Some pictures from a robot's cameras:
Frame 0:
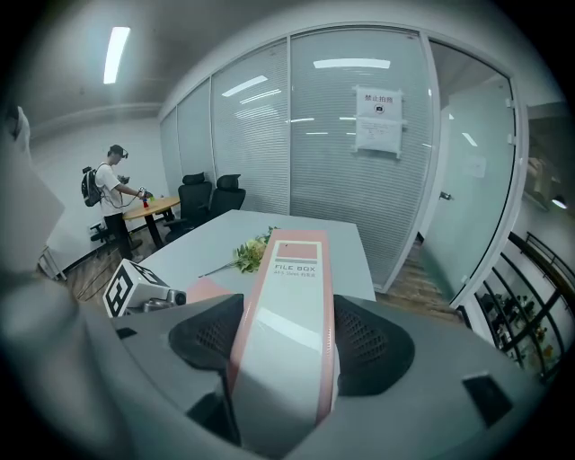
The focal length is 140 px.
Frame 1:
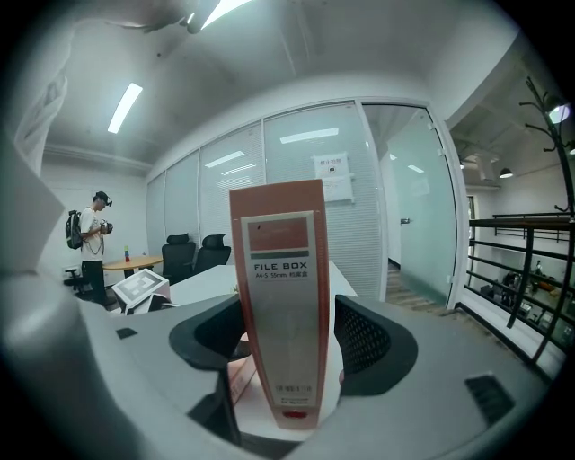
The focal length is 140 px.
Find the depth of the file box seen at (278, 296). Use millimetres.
About 82 millimeters
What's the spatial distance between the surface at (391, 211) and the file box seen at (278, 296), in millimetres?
About 3361 millimeters
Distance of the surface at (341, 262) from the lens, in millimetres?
About 1223 millimeters
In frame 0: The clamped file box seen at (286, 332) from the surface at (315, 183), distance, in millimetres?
About 1166 millimeters
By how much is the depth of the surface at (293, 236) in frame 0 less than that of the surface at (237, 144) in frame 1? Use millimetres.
1402 millimeters
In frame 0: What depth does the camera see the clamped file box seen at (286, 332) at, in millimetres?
About 69 millimeters
